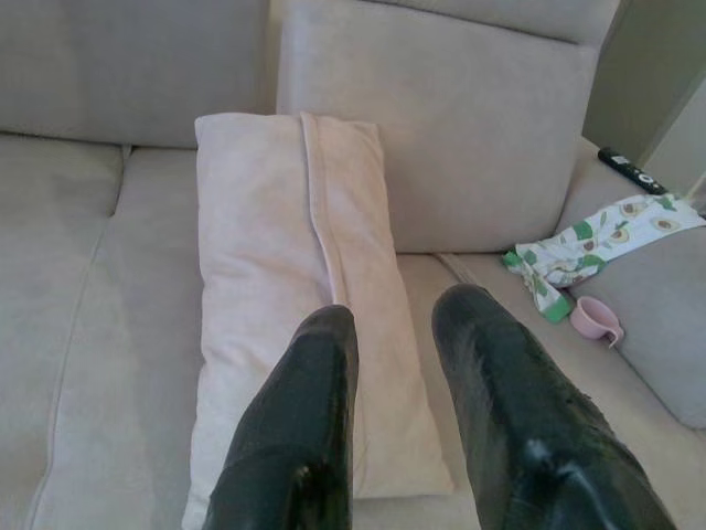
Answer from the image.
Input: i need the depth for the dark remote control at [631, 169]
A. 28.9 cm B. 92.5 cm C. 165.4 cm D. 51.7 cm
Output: B. 92.5 cm
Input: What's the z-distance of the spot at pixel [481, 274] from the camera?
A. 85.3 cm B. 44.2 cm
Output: A. 85.3 cm
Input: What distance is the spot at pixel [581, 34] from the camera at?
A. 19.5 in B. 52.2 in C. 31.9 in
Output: C. 31.9 in
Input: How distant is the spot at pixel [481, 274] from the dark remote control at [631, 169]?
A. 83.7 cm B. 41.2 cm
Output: B. 41.2 cm
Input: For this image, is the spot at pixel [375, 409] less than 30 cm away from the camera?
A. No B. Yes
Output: A. No
